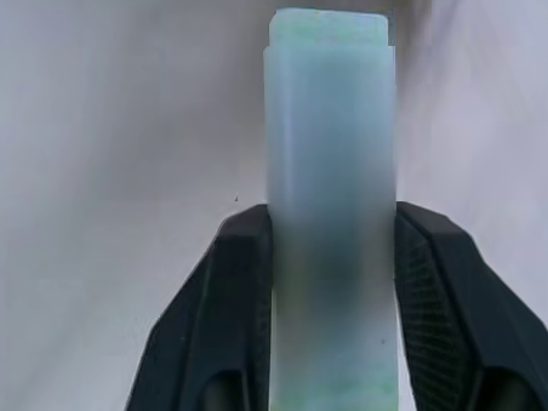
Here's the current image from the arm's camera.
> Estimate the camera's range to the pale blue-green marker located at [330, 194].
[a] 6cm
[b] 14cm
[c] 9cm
[c] 9cm
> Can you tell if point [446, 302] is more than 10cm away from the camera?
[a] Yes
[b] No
[b] No
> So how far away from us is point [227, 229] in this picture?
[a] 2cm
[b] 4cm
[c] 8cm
[c] 8cm
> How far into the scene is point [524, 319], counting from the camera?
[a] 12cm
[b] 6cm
[b] 6cm
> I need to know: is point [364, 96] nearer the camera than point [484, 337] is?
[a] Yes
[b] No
[b] No
